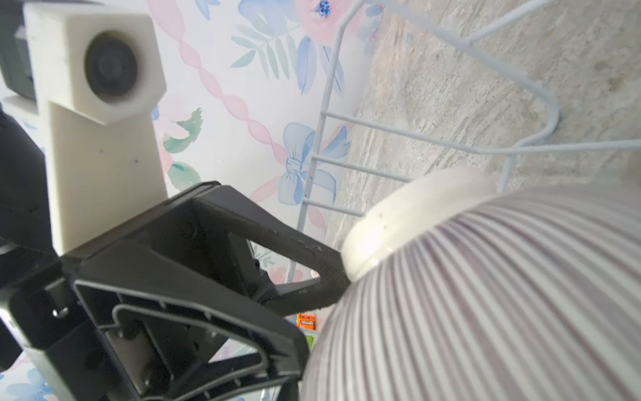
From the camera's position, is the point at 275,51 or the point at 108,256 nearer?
the point at 108,256

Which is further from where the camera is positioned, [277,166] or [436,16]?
[277,166]

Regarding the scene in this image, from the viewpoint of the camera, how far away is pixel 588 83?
0.543 ft

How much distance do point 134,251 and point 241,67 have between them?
1.654 feet

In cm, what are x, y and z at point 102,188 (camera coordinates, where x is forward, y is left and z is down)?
(13.1, 8.8, -0.4)

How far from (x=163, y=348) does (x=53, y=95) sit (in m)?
0.088

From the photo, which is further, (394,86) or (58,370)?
(394,86)

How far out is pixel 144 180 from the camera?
0.491 ft

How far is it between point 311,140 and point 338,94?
9.0 centimetres

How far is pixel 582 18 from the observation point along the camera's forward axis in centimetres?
17.6

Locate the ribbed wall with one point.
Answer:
(555, 352)

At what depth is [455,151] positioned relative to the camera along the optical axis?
0.850ft

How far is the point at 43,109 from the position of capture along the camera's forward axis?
0.345ft

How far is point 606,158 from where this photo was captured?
0.149m

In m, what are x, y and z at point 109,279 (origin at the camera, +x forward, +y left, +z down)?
(0.100, 0.066, 0.023)

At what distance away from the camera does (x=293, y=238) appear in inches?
4.93

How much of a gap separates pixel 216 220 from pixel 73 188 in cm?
5.3

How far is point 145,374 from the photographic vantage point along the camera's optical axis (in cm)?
11.6
